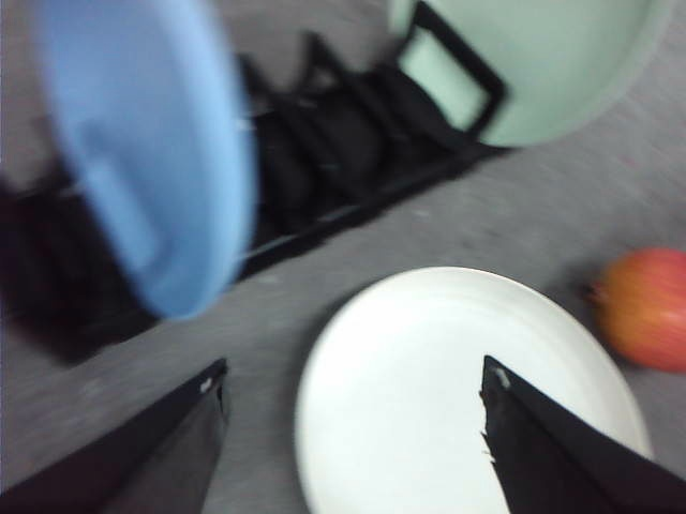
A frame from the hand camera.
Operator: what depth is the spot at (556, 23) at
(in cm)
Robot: 35 centimeters.
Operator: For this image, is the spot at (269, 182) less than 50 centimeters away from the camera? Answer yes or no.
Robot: Yes.
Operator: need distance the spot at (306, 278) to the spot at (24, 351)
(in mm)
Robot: 172 millimeters.
